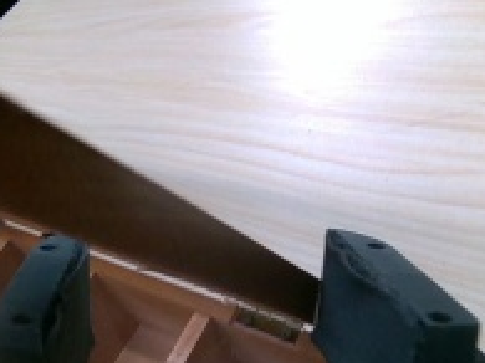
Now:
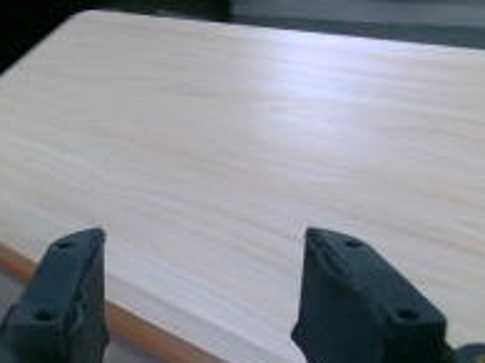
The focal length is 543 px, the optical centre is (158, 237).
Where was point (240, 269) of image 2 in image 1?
[234, 191]
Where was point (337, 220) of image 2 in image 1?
[340, 123]
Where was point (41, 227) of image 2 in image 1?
hidden
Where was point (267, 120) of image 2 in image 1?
[254, 37]
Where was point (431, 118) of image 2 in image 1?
[439, 3]
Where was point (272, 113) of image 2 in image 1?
[259, 29]
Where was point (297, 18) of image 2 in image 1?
out of view
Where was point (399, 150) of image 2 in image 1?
[405, 42]
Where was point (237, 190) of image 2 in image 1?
[226, 111]
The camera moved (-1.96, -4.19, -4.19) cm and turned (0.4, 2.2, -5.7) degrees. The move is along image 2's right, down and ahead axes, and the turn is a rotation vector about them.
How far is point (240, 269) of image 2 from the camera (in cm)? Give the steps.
In image 1: (234, 191)
Lens distortion: small
With the camera's turn undone = (234, 191) rotated by (-0.4, -2.2, 5.7) degrees = (217, 202)
Parallax in y = 202 - 269 = -67 px
Pixels from centre = 202 - 237 = -35 px
Depth = (focal length * move down - pixels from centre * move ahead) / parallax = (543 * (-4.19) - (-35) * (-4.19)) / (-67) = (-2275.17 - 146.65) / (-67) = -2421.82 / (-67) = 36.1 cm
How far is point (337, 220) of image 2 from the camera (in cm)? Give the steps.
In image 1: (340, 123)
Lens distortion: small
With the camera's turn undone = (340, 123) rotated by (-0.4, -2.2, 5.7) degrees = (327, 146)
Parallax in y = 146 - 220 = -74 px
Pixels from centre = 146 - 237 = -91 px
Depth = (focal length * move down - pixels from centre * move ahead) / parallax = (543 * (-4.19) - (-91) * (-4.19)) / (-74) = (-2275.17 - 381.29) / (-74) = -2656.46 / (-74) = 35.9 cm
